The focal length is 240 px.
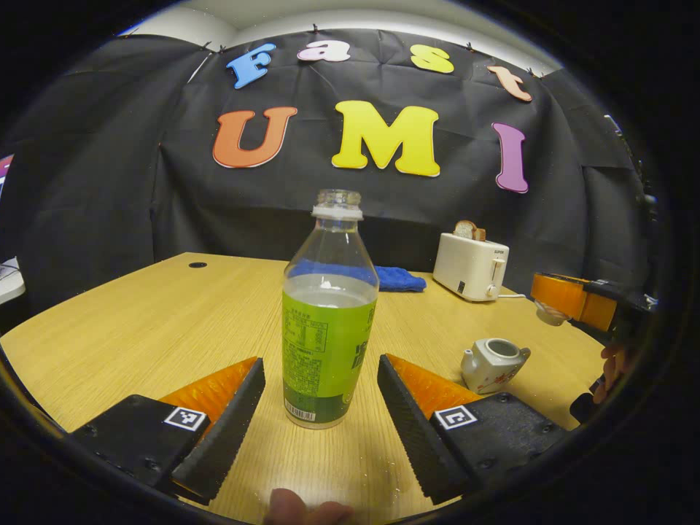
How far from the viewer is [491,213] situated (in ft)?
2.254

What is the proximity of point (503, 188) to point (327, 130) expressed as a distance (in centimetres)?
63.5

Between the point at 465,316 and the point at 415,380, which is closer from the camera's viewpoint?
the point at 415,380

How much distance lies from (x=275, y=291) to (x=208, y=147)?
0.630 meters

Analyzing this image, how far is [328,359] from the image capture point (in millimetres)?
123

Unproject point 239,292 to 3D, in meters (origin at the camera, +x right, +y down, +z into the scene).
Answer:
(-0.206, 0.064, 0.398)

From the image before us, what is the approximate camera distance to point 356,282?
121 millimetres

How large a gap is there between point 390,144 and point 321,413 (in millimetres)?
724

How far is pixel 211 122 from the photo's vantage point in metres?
0.580

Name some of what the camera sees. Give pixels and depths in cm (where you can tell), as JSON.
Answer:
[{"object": "uncapped water bottle", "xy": [329, 321]}, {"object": "counter", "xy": [145, 328], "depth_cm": 21.0}, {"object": "teapot", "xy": [493, 362], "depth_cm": 17.0}, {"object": "toaster", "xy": [471, 267], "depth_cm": 48.3}, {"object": "blue towel", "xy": [400, 278], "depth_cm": 53.9}]

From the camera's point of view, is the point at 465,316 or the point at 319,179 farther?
the point at 319,179

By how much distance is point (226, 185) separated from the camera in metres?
0.621

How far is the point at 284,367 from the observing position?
0.455 feet

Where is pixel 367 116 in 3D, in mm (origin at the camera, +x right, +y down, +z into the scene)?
(71, -513, 590)

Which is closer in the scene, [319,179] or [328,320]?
[328,320]

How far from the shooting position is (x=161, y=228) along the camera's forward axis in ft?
2.062

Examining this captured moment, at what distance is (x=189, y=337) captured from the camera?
22.7 cm

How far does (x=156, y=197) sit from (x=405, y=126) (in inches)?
35.24
